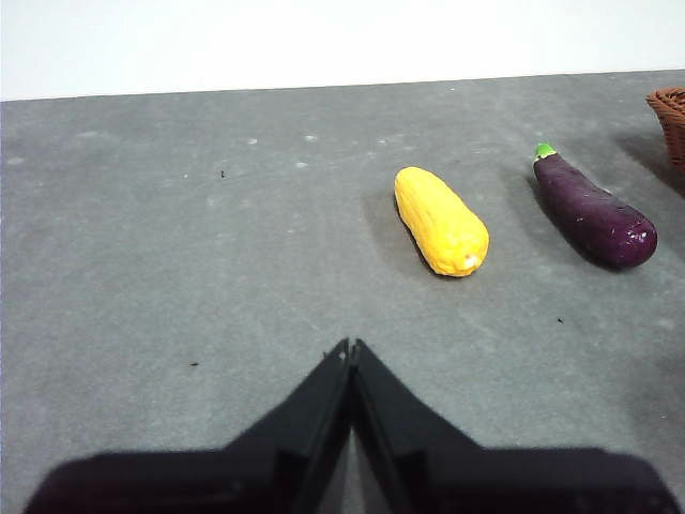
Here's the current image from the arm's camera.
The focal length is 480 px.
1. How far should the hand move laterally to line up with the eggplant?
172 mm to the right
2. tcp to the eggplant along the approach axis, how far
207 mm
